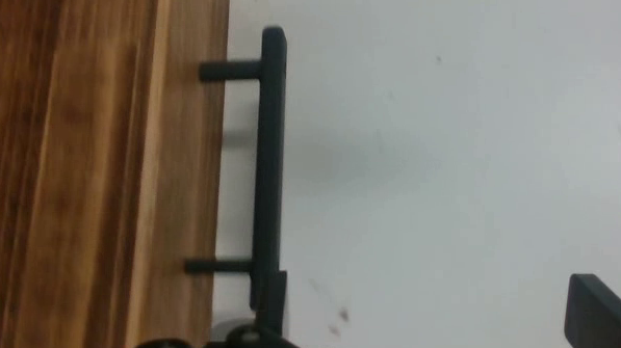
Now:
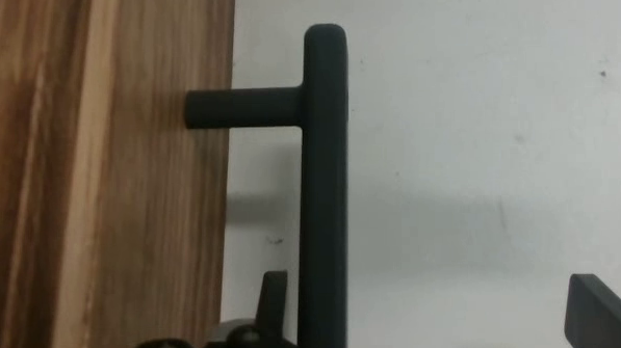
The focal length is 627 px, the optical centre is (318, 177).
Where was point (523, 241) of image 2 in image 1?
[388, 152]
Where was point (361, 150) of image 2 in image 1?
[300, 103]
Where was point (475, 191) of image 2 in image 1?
[364, 125]
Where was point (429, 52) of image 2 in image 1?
[342, 47]
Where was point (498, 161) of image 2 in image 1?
[377, 108]
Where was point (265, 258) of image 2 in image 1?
[243, 167]
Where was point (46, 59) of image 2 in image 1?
[140, 37]
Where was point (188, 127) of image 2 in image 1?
[200, 80]
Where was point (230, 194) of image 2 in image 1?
[223, 129]
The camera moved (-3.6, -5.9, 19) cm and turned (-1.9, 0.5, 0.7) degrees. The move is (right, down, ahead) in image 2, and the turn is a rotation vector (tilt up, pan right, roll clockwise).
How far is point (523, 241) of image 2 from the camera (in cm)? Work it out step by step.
Match in image 1: (388, 152)
Lens distortion: small
Corrected for the turn = (388, 152) rotated by (1.9, -0.5, -0.7) degrees = (382, 130)
Disparity in x = 382 − 523 = -141 px
Pixels from centre = 382 − 318 = 64 px
Depth = (focal length × move right − pixels from centre × move ahead) / disparity = (627 × (-3.6) − 64 × 19) / (-141) = (-2257.2 − 1216) / (-141) = -3473.2 / (-141) = 24.6 cm
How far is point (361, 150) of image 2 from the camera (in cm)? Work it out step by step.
Match in image 1: (300, 103)
Lens distortion: small
Corrected for the turn = (300, 103) rotated by (1.9, -0.5, -0.7) degrees = (293, 82)
Disparity in x = 293 − 361 = -68 px
Pixels from centre = 293 − 318 = -25 px
Depth = (focal length × move right − pixels from centre × move ahead) / disparity = (627 × (-3.6) − (-25) × 19) / (-68) = (-2257.2 − (-475)) / (-68) = -1782.2 / (-68) = 26.2 cm
